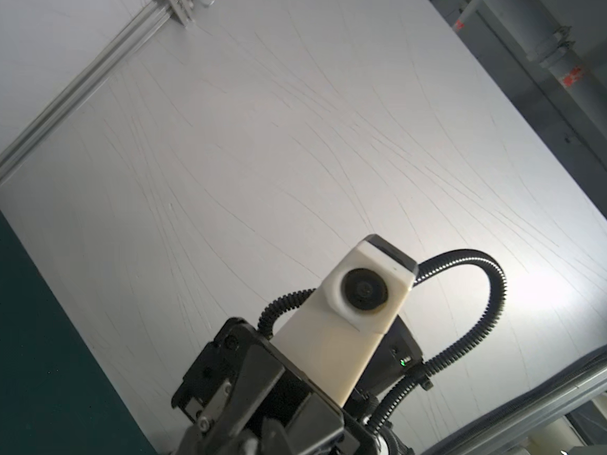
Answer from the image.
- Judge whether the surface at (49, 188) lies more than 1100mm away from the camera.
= no
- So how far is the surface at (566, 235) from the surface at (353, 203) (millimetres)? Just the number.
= 371
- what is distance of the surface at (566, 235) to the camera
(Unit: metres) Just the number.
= 0.744
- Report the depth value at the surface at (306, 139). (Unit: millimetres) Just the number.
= 741
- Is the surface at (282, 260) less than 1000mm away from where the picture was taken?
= yes
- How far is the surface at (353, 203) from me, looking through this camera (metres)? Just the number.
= 0.740
